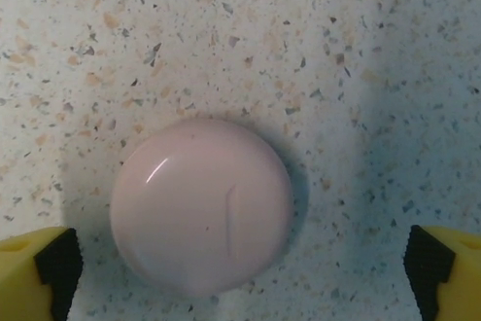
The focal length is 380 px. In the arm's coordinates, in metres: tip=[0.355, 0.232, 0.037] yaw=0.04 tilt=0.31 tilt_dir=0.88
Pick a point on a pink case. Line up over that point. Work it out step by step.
Pink case: pixel (201, 207)
Where the gripper would land: (236, 230)
Error right in the image: about -0.010 m
Error up in the image: about 0.007 m
Image right, in the arm's axes = (cos(yaw), sin(yaw)) = (cos(0.04), sin(0.04)) = (0.999, 0.040)
Image up, in the arm's axes = (-sin(yaw), cos(yaw)) = (-0.040, 0.999)
Move = error right * image right + error up * image up = -0.010 * (0.999, 0.040) + 0.007 * (-0.040, 0.999) = (-0.010, 0.007) m
New position = tip + move = (0.355, 0.232) + (-0.010, 0.007) = (0.345, 0.239) m
Distance to move = sqrt((-0.010)^2 + 0.007^2) = 0.012 m
Lined up already (within 0.02 m)? 0.012 < 0.02, so yes
